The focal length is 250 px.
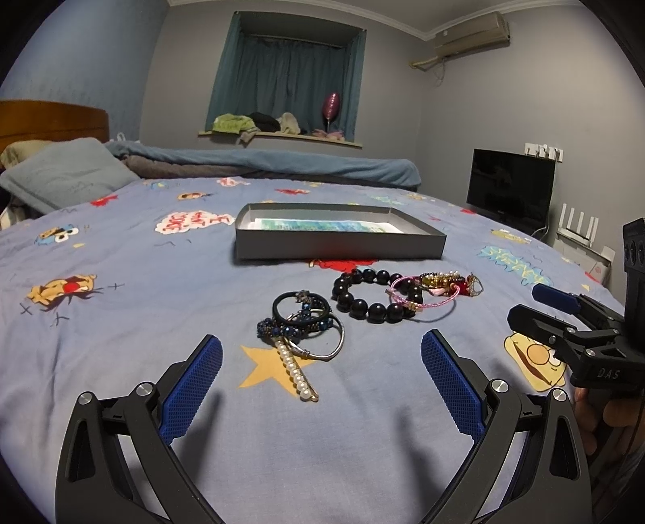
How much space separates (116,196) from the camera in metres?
0.56

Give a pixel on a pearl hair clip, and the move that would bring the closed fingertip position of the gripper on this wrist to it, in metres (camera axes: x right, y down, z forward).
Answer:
[296,371], offset (-0.016, 0.028, 0.008)

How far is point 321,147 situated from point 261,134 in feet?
2.00

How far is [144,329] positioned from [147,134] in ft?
8.45

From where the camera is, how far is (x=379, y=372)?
0.15 metres

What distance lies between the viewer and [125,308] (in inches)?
6.39

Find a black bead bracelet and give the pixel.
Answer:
(373, 296)

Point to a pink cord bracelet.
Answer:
[422, 294]

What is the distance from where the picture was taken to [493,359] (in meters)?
0.15

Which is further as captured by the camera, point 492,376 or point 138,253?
point 138,253

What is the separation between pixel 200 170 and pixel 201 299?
1.09 meters

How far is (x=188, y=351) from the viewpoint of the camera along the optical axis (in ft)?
0.46

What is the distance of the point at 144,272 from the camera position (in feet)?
0.75

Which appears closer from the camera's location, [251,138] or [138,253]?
[138,253]

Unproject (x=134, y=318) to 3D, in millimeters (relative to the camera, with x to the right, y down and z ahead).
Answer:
(-151, 41, 154)

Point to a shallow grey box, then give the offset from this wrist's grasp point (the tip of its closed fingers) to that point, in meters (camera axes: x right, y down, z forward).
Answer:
(340,238), offset (0.021, -0.069, 0.165)

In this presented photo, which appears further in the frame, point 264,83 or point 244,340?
point 264,83

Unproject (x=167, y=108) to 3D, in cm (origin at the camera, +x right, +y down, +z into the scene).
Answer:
(-147.8, -150.6, 166.2)

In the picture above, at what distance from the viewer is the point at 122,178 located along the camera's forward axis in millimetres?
775

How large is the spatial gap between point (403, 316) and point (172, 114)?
259.1 centimetres

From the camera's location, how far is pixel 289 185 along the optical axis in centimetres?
100.3
